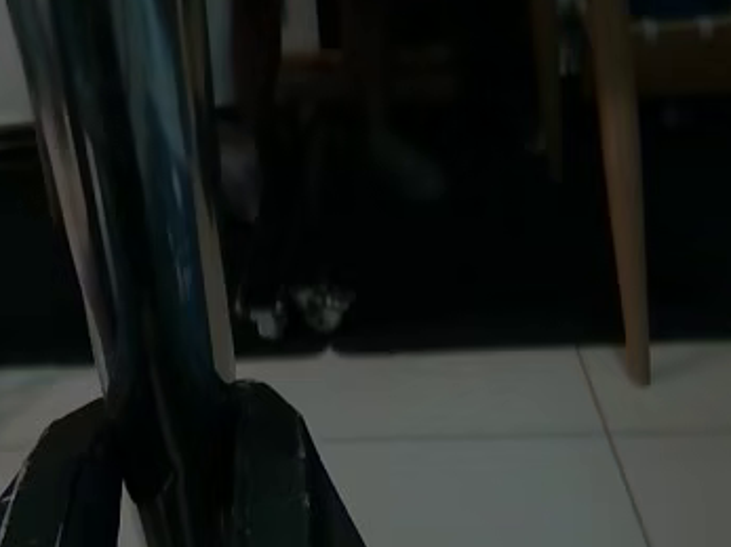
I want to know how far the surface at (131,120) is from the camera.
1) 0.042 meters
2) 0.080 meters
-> 2) 0.080 meters
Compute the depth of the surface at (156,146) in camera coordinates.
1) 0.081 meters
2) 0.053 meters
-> 1) 0.081 meters
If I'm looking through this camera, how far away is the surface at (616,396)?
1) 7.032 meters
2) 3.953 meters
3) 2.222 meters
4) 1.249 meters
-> 4) 1.249 meters
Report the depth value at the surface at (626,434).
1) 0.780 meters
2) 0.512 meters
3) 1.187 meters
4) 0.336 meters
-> 3) 1.187 meters
